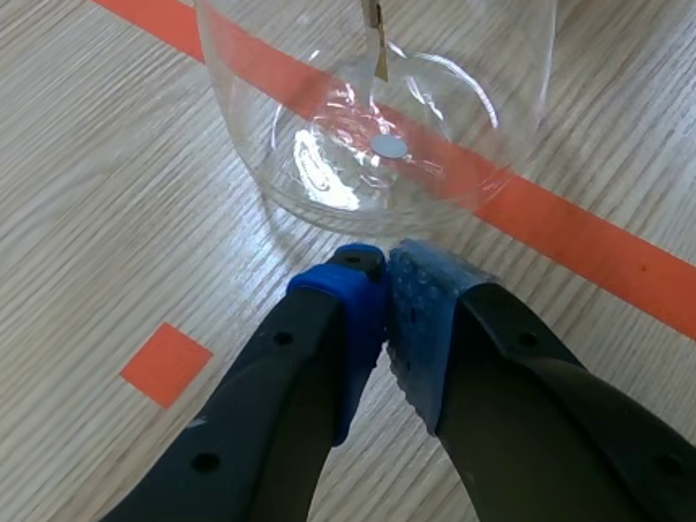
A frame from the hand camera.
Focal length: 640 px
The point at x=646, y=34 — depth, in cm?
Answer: about 21.9 centimeters
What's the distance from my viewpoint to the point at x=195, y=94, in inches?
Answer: about 9.1 inches
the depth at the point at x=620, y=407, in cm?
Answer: about 7.7 centimeters
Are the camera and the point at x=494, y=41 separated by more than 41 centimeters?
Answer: nope
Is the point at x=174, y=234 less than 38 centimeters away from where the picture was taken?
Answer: yep
